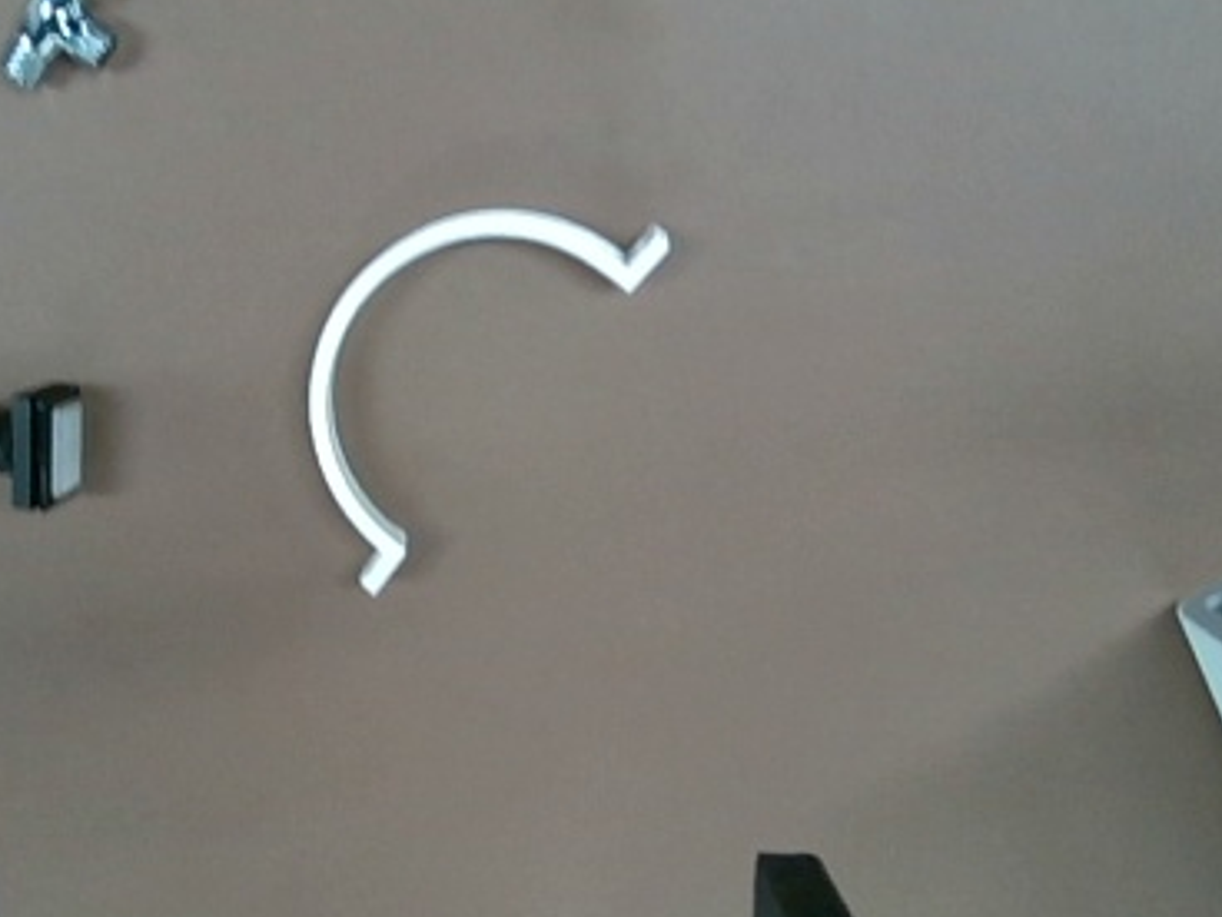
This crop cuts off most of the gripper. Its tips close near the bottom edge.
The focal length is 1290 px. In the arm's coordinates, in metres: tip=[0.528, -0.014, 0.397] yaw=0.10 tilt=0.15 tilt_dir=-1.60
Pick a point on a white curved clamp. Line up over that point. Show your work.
White curved clamp: pixel (625, 267)
Where the gripper would land: (455, 327)
Gap right in the image: about 0.072 m
Gap up in the image: about 0.027 m
Image right, in the arm's axes = (cos(yaw), sin(yaw)) = (cos(0.10), sin(0.10)) = (0.995, 0.100)
Image up, in the arm's axes = (-sin(yaw), cos(yaw)) = (-0.100, 0.995)
Move = gap right * image right + gap up * image up = 0.072 * (0.995, 0.100) + 0.027 * (-0.100, 0.995) = (0.069, 0.034) m
Target = tip + move = (0.528, -0.014) + (0.069, 0.034) = (0.597, 0.020) m
Distance to move = sqrt(0.069^2 + 0.034^2) = 0.077 m
Already lined up (within 0.02 m)? 0.077 >= 0.02, so no
